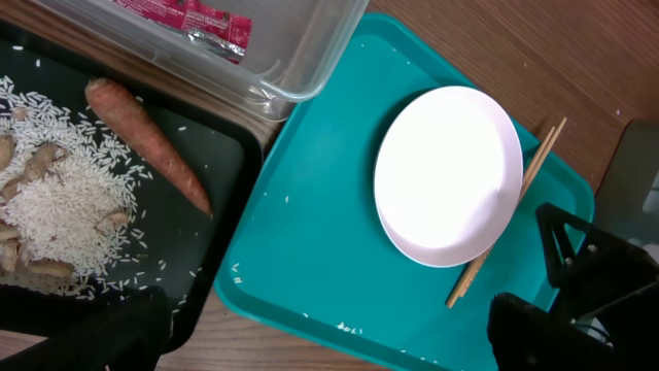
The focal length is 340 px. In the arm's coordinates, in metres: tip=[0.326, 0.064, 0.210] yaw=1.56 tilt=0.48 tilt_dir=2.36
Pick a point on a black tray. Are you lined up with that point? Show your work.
Black tray: at (188, 238)
Spot straight below the gripper: (249, 198)
Gap right in the image: about -0.050 m
Gap up in the image: about -0.034 m
Image right, in the arm's axes = (cos(yaw), sin(yaw)) = (cos(1.56), sin(1.56)) = (0.011, 1.000)
Image up, in the arm's axes = (-sin(yaw), cos(yaw)) = (-1.000, 0.011)
Move = gap right * image right + gap up * image up = -0.050 * (0.011, 1.000) + (-0.034) * (-1.000, 0.011) = (0.033, -0.050) m
New position = tip + move = (0.326, 0.064) + (0.033, -0.050) = (0.359, 0.014) m
Length of the move = sqrt(0.033^2 + (-0.050)^2) = 0.060 m
Lined up (within 0.02 m)? 0.060 >= 0.02, so no
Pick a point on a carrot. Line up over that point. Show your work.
Carrot: at (117, 108)
Spot straight below the gripper: (249, 198)
Gap right in the image: about -0.091 m
Gap up in the image: about 0.070 m
Image right, in the arm's axes = (cos(yaw), sin(yaw)) = (cos(1.56), sin(1.56)) = (0.011, 1.000)
Image up, in the arm's axes = (-sin(yaw), cos(yaw)) = (-1.000, 0.011)
Move = gap right * image right + gap up * image up = -0.091 * (0.011, 1.000) + 0.070 * (-1.000, 0.011) = (-0.071, -0.090) m
New position = tip + move = (0.326, 0.064) + (-0.071, -0.090) = (0.255, -0.026) m
Length of the move = sqrt((-0.071)^2 + (-0.090)^2) = 0.115 m
Lined up to begin with (within 0.02 m)? 0.115 >= 0.02, so no
